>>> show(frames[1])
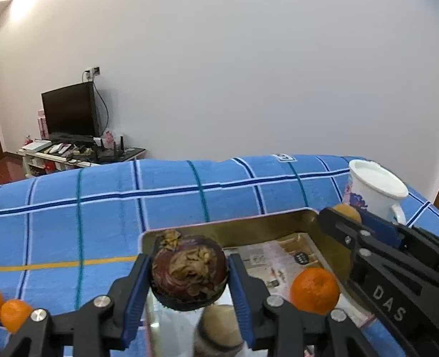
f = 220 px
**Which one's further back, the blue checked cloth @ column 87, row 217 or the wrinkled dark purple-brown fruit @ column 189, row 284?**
The blue checked cloth.

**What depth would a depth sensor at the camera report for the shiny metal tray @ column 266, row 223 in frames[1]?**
Approximately 24 centimetres.

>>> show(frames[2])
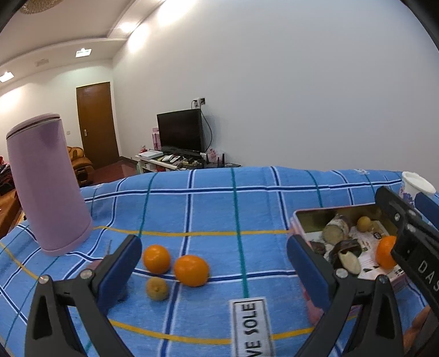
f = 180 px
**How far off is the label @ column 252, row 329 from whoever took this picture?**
Approximately 12 centimetres.

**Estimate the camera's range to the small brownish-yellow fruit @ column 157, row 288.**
Approximately 15 centimetres.

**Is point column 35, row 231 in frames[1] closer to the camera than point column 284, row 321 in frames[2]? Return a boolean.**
False

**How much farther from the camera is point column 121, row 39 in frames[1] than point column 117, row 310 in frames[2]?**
110 centimetres.

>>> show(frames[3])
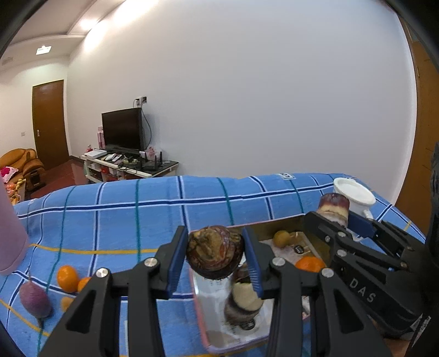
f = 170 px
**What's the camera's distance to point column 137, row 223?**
Approximately 25 centimetres.

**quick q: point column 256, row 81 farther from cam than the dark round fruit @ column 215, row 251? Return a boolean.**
True

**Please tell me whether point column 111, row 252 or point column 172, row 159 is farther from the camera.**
Point column 172, row 159.

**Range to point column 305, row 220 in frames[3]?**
Approximately 14 centimetres.

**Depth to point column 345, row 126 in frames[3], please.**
Approximately 85 centimetres.

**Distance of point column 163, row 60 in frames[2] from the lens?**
Approximately 191 centimetres.

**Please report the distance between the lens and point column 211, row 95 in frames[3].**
Approximately 120 centimetres.

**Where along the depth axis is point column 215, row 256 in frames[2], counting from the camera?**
Approximately 22 centimetres.

